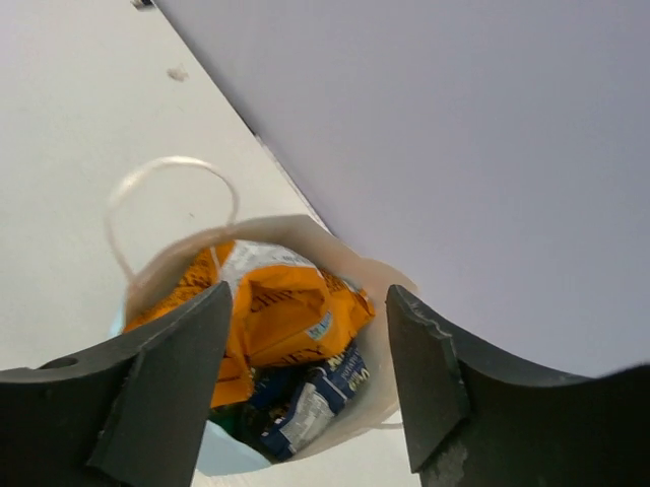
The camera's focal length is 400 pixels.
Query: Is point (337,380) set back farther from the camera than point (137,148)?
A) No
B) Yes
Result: A
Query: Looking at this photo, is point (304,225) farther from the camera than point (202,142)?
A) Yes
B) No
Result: B
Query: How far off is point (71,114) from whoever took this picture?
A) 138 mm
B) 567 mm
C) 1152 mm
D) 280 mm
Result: B
